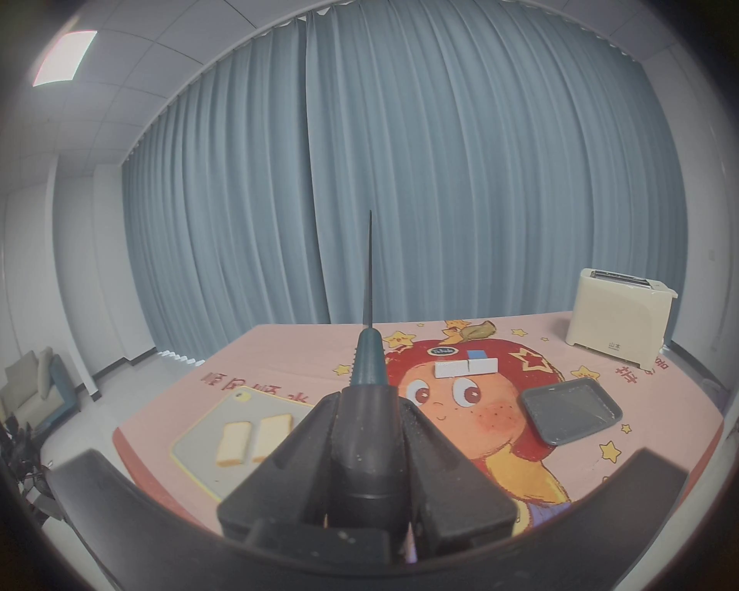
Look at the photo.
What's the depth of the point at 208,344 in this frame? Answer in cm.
161.3
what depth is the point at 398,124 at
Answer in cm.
81.2
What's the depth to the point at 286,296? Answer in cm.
121.0
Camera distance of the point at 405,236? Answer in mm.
984
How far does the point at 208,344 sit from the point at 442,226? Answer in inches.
87.4
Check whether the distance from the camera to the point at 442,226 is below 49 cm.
No
